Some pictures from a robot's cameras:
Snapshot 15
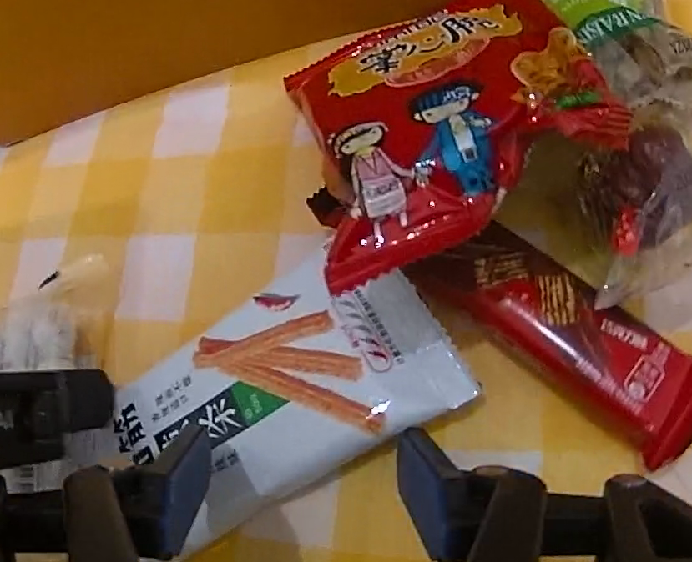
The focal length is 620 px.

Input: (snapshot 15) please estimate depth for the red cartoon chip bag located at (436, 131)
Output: 14.9 cm
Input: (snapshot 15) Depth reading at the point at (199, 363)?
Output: 17.9 cm
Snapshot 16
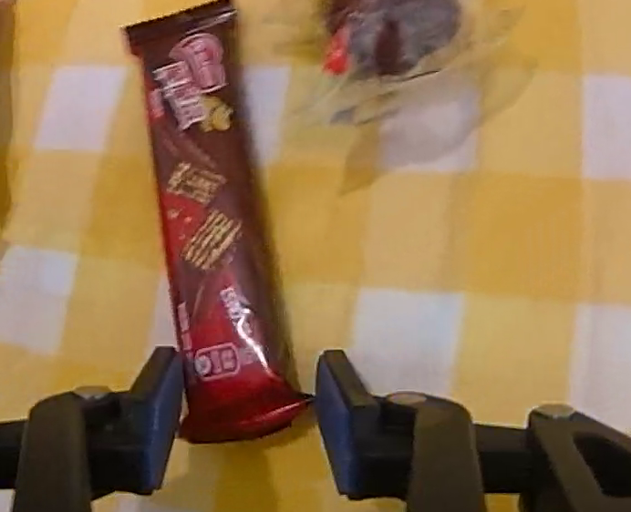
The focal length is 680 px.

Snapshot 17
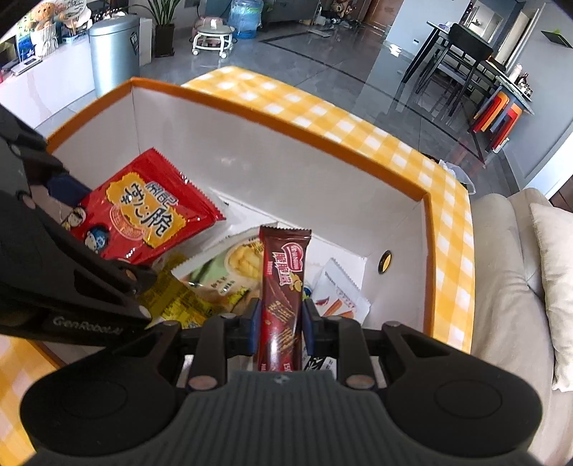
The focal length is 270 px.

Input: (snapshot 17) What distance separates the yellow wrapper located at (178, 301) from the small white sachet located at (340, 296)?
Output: 12.8 cm
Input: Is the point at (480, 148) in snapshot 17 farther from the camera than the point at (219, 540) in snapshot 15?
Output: Yes
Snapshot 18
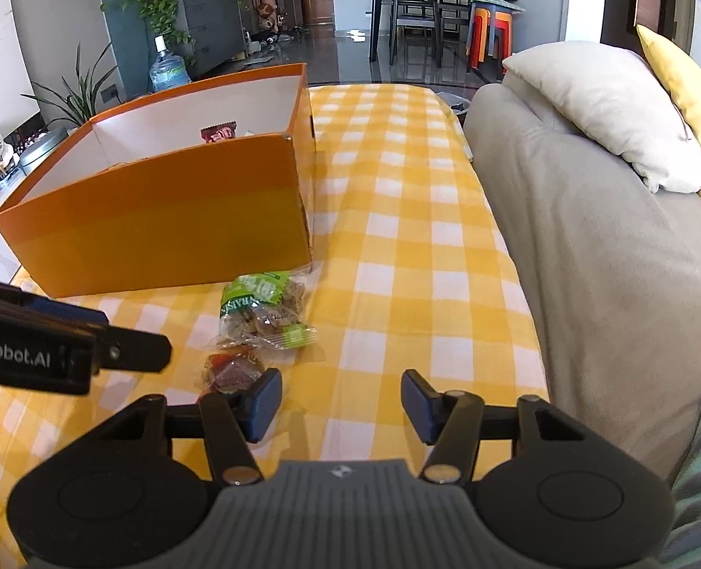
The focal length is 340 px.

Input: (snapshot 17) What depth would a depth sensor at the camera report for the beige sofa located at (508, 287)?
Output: 39.4 cm
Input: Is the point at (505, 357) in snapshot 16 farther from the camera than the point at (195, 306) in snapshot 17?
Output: No
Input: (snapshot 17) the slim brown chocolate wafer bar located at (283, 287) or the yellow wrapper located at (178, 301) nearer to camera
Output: The slim brown chocolate wafer bar
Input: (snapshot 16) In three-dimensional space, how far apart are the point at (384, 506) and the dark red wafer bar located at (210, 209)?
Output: 8.7 cm
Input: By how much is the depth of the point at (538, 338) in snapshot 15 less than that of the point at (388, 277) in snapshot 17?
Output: 6.2 cm
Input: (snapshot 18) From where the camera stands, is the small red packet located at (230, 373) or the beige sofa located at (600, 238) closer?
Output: The small red packet
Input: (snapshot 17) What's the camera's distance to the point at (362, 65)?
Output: 205.8 cm
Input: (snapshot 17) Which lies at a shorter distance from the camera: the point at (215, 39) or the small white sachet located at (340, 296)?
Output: The small white sachet located at (340, 296)
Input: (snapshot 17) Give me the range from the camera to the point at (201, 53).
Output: 140.6 cm
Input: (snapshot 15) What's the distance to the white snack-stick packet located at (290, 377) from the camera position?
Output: 16.9 cm
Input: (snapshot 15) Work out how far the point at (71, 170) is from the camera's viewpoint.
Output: 23.7 cm
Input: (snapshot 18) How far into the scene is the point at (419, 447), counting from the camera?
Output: 17.0 cm
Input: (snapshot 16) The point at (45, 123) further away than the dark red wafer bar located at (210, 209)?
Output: Yes
